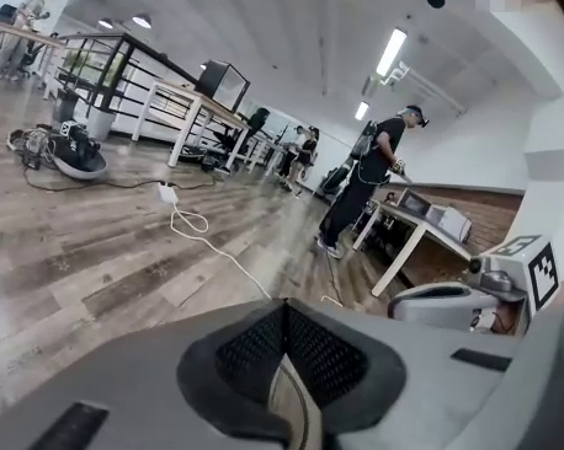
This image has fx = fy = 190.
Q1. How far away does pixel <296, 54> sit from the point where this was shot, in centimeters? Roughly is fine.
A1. Its depth is about 368 centimeters.

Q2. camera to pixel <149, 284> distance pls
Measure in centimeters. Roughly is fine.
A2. Maybe 57 centimeters.

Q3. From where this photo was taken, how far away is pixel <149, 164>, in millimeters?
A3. It's 1402 millimeters away.

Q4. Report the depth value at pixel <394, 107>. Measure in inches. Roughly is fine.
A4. 146 inches, roughly.

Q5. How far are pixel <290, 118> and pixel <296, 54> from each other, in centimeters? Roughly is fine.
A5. It comes to 206 centimeters.

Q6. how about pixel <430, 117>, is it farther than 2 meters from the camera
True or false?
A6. True

